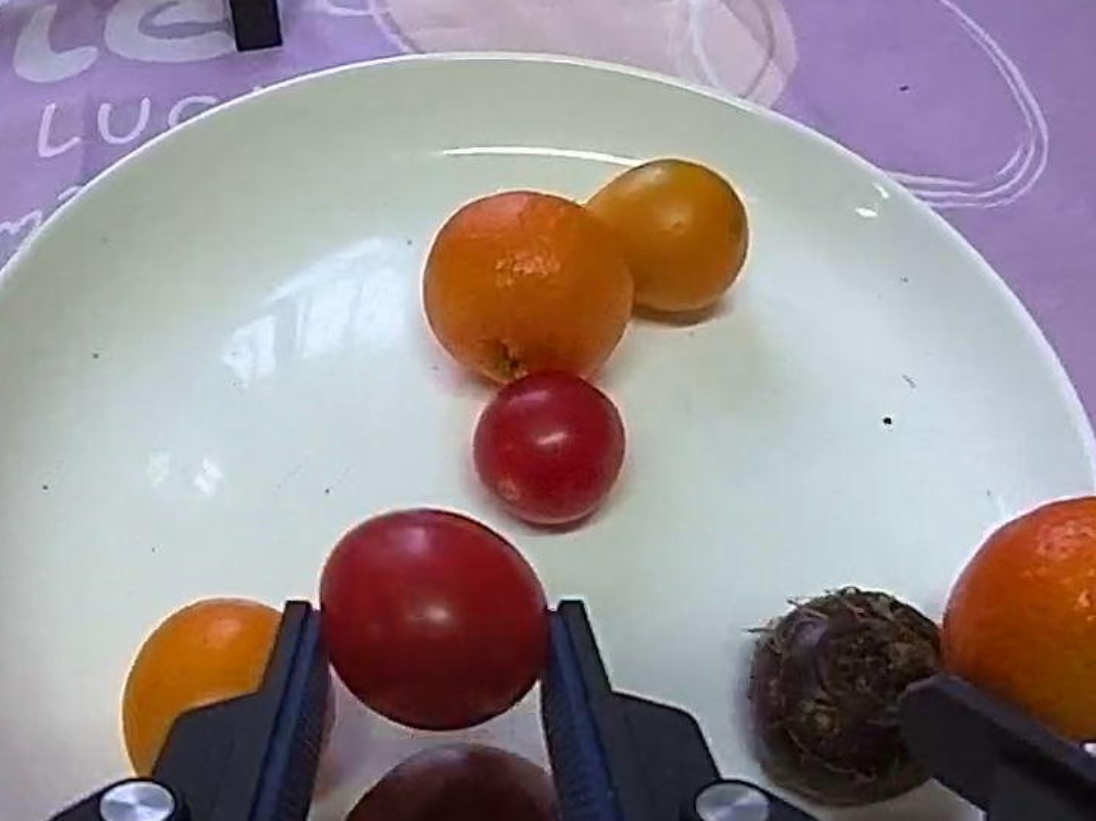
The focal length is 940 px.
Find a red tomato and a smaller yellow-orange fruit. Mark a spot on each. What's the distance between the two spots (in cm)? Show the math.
Red tomato: at (551, 449), depth ≈ 17.9 cm
Smaller yellow-orange fruit: at (674, 234), depth ≈ 21.1 cm
Difference in the image plane ≈ 5.9 cm
Depth difference = 21.1 - 17.9 = 3.2 cm
Straight-line distance = sqrt(difference in the image plane^2 + depth difference^2) = sqrt(5.9^2 + 3.2^2) = 6.7 cm
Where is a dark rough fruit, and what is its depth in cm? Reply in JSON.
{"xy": [842, 695], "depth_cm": 14.8}
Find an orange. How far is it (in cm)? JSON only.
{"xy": [1081, 613], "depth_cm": 9.5}
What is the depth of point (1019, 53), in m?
0.312
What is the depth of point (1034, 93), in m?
0.296
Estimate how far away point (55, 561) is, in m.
0.183
